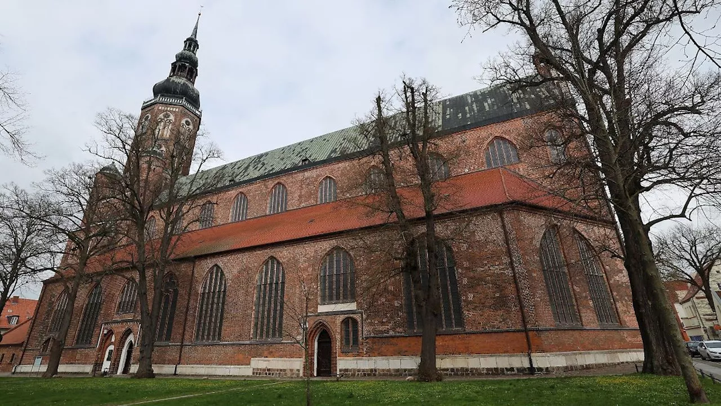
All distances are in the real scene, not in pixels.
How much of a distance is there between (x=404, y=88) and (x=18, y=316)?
175 feet

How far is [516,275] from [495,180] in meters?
4.89

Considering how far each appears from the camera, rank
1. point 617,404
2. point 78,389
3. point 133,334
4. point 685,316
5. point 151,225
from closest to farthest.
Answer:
point 617,404 < point 78,389 < point 133,334 < point 151,225 < point 685,316

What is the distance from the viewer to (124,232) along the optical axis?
67.1ft

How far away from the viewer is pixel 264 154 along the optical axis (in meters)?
29.0

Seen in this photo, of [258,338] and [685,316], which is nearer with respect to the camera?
[258,338]

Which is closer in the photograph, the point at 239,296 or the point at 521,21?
the point at 521,21

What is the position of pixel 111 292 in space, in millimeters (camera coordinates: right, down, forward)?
(-14715, 5304, 22797)

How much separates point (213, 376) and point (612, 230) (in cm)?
1856

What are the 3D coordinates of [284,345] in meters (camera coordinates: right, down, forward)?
(-3.19, 5.95, 16.16)

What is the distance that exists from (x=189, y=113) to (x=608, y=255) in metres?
33.3

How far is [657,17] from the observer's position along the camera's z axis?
25.5 feet

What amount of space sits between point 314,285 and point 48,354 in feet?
63.0

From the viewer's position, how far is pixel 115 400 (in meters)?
9.86

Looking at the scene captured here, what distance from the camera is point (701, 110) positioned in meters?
8.48

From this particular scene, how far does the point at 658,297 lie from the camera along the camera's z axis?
23.3 feet

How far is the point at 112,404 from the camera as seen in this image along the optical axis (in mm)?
9117

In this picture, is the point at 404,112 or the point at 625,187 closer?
the point at 625,187

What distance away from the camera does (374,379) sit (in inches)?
531

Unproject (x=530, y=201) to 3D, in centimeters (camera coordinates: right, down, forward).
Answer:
(636, -7, 1447)

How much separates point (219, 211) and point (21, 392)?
1475cm

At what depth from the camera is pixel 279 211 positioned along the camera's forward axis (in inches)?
924

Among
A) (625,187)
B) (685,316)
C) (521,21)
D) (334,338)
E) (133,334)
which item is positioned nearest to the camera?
(625,187)
